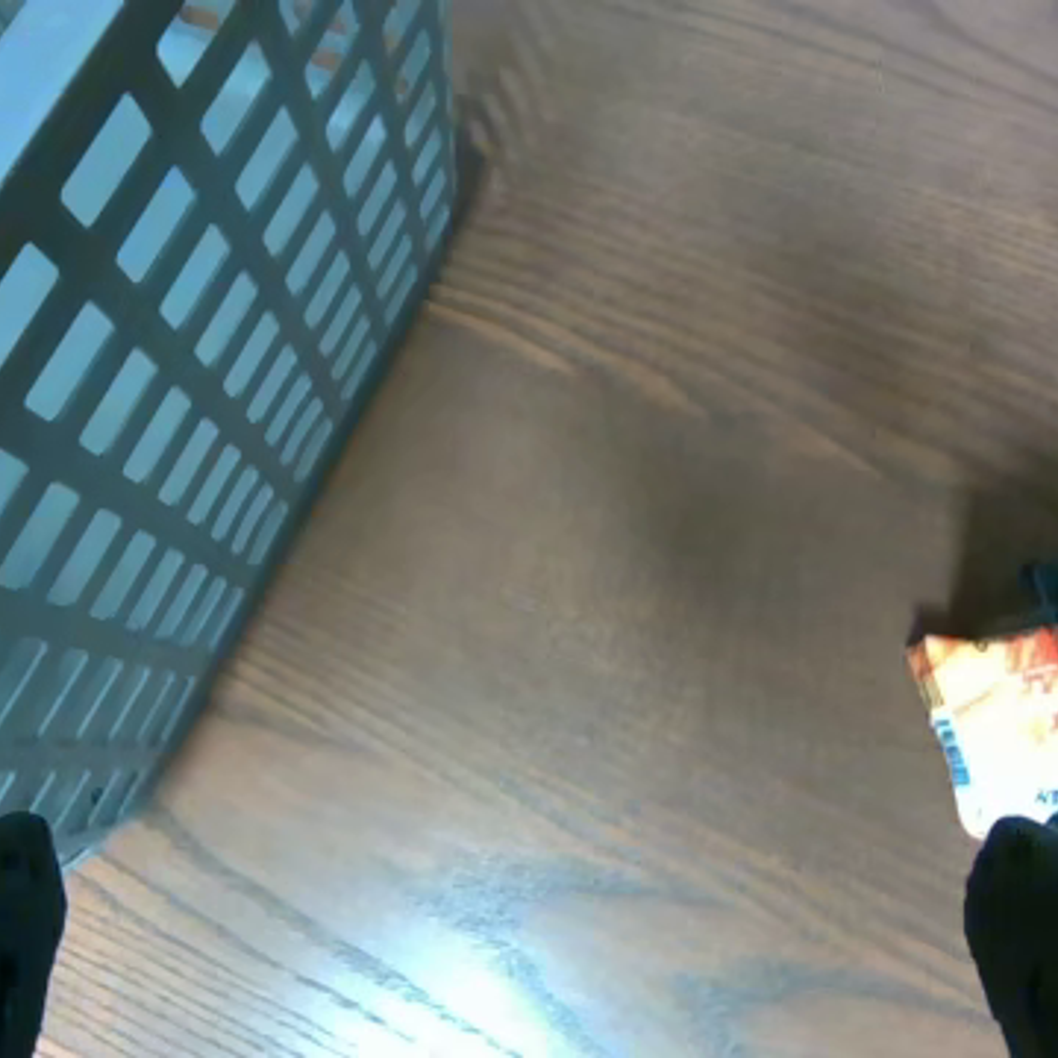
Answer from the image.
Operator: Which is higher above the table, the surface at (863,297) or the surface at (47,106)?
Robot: The surface at (47,106)
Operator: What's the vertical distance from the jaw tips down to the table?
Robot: About 0.286 meters
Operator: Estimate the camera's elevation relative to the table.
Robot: About 0.386 meters
